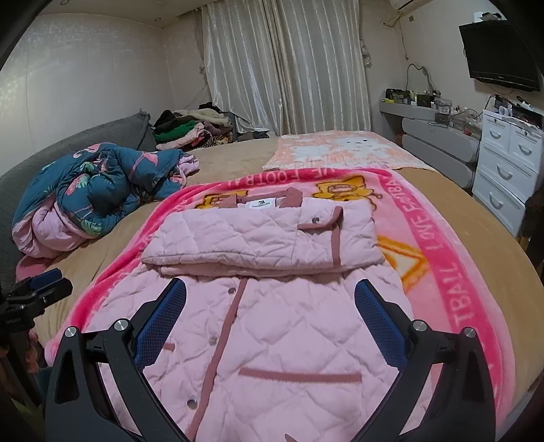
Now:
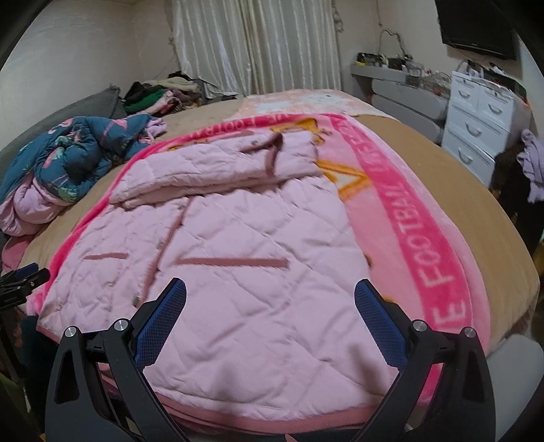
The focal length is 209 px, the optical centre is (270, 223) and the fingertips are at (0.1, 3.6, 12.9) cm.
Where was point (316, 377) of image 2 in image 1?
out of view
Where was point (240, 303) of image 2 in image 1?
[316, 419]
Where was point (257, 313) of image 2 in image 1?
[333, 427]
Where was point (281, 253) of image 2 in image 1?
[354, 366]
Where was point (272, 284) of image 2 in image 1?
[348, 400]
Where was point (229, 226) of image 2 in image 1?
[295, 328]
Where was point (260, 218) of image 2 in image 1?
[330, 322]
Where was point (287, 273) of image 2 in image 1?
[361, 388]
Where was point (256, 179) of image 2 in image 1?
[321, 269]
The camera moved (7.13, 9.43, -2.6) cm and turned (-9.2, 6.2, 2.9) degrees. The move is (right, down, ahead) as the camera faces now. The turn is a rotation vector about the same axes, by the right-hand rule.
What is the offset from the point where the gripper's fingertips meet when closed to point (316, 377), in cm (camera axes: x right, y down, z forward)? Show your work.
In image 1: out of view, so can't triangulate
Estimated depth ≈ 12.9 cm
Right of the camera ≈ 3.6 cm
Down from the camera ≈ 12.2 cm
From the fingertips = (right, down, depth) − fingertips = (3.6, 12.2, 12.9) − (0.1, 3.6, 12.9) = (3.5, 8.6, 0.0) cm
Is that point where the fingertips would close? no
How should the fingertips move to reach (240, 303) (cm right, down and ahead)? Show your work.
In image 1: (316, 419)
Lens distortion: too large to triangulate
Estimated depth ≈ 19.7 cm
Right of the camera ≈ -3.0 cm
Down from the camera ≈ 8.0 cm
From the fingertips = (right, down, depth) − fingertips = (-3.0, 8.0, 19.7) − (0.1, 3.6, 12.9) = (-3.1, 4.4, 6.8) cm
Is that point where the fingertips would close? no
